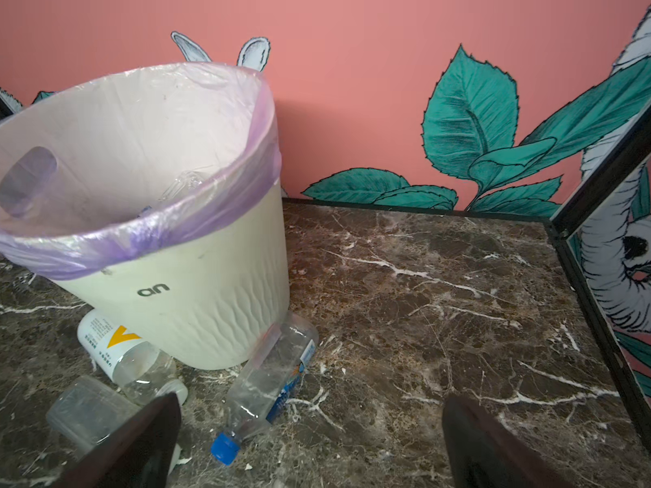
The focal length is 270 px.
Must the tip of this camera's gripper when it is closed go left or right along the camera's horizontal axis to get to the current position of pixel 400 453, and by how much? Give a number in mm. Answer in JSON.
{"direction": "right", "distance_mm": 99}

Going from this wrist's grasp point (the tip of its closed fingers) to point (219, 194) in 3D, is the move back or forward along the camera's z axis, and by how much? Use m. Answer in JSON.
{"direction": "forward", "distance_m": 0.092}

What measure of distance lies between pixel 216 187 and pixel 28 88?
69.8cm

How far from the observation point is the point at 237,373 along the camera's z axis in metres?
0.391

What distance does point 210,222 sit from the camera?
19.2 cm

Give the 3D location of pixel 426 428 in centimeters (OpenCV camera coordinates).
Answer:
(12.8, 22.2, 35.2)

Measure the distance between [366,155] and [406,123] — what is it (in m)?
0.090

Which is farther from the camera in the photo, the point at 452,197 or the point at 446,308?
the point at 452,197

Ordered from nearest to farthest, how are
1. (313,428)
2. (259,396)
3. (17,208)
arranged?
1. (17,208)
2. (259,396)
3. (313,428)

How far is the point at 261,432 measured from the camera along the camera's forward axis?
1.116ft

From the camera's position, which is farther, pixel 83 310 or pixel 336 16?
pixel 83 310

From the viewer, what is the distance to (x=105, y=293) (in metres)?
0.198

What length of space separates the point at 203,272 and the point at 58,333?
0.421m

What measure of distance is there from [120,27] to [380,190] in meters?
0.545

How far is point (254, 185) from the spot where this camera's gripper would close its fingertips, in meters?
0.164

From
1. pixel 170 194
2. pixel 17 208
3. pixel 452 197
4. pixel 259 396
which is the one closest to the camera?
pixel 17 208

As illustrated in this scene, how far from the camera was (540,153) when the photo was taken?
1.696 ft

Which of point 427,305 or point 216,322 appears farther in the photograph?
point 427,305

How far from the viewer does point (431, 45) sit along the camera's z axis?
0.424 m

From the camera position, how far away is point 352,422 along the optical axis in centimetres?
35.5

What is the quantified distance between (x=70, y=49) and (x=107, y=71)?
6.2 cm

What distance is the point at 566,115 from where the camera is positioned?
18.46 inches

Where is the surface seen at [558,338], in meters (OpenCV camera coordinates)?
(0.345, 0.132, 0.425)

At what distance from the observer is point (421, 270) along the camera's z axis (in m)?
0.500

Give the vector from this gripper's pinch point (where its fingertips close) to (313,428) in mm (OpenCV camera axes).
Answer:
(-9, 173, 258)

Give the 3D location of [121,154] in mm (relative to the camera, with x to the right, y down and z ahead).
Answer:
(-265, -108, 341)
